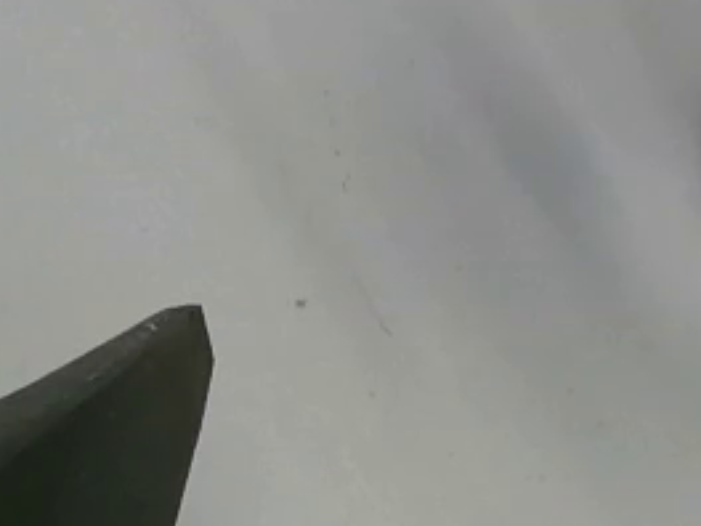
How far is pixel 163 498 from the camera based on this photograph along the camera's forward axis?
14.0 centimetres

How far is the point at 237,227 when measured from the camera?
17.11 inches

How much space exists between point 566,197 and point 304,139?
0.132 metres

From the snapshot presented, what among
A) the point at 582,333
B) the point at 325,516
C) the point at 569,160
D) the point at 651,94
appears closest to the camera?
the point at 325,516

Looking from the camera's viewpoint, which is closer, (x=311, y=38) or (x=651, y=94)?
(x=311, y=38)

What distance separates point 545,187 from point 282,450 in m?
0.180

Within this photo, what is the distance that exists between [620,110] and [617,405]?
0.158 m

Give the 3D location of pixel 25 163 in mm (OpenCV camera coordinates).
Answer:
(-121, -39, 414)

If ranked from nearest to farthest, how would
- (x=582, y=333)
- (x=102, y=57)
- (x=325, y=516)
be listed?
(x=325, y=516), (x=102, y=57), (x=582, y=333)

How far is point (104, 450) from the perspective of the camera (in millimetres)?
120

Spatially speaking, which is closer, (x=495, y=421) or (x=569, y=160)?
(x=495, y=421)

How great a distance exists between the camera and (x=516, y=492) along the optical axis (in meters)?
0.437

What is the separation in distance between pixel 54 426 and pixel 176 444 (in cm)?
3.7

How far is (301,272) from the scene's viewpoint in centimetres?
43.7

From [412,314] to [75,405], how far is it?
0.339 metres

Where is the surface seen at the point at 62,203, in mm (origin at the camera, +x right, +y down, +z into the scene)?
(-107, -24, 414)

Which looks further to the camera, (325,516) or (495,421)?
(495,421)

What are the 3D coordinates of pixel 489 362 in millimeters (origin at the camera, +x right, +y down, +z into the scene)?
(61, 43, 452)

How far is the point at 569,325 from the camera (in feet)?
1.551

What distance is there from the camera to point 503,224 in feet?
1.568

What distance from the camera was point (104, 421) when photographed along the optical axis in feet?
0.394

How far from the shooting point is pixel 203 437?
1.318 ft

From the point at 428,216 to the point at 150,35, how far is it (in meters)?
0.142
